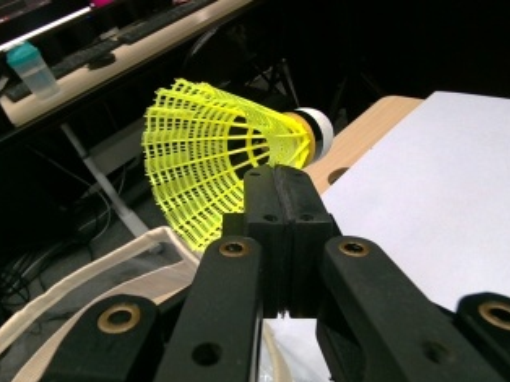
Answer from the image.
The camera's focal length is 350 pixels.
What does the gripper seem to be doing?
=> Handling a shuttlecock
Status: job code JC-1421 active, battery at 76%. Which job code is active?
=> JC-1421
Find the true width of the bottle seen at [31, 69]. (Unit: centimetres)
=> 8.9 centimeters
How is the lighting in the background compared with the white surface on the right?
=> The background is mostly dark, while the white surface on the right is brightly lit.
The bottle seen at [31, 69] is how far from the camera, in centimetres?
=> 103.8 centimeters from the camera.
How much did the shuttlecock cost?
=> The photo can't show what the shuttlecock cost.
